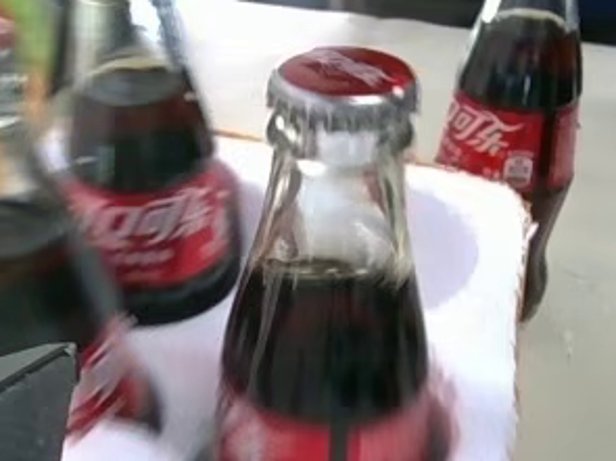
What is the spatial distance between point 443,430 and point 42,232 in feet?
0.354

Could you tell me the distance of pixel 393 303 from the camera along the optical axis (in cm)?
17.8

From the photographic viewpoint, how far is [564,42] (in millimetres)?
328

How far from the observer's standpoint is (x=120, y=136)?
255 mm

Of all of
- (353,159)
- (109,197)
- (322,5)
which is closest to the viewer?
(353,159)

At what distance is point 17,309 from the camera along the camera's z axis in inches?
7.51

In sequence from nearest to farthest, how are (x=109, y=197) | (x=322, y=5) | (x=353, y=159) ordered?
1. (x=353, y=159)
2. (x=109, y=197)
3. (x=322, y=5)

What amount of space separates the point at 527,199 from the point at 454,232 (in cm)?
8.2

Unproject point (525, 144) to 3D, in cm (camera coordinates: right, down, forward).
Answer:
(8.5, -3.3, 33.3)

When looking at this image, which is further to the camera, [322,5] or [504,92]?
[322,5]

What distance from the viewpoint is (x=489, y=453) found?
0.637 feet

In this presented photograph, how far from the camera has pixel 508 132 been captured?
0.332 m

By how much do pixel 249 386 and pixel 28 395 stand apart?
0.101m

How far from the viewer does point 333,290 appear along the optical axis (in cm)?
17.3

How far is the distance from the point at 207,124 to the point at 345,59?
0.111 m

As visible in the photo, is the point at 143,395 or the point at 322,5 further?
the point at 322,5

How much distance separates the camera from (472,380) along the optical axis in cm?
21.5

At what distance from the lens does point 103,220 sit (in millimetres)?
260

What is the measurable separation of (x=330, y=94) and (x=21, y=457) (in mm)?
99

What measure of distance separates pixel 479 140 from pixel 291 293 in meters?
0.185

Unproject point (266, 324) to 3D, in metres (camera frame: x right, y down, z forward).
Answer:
(-0.009, 0.021, 0.179)

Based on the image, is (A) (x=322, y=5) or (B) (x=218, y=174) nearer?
(B) (x=218, y=174)

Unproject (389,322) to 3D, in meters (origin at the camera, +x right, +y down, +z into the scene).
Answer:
(0.017, 0.020, 0.178)
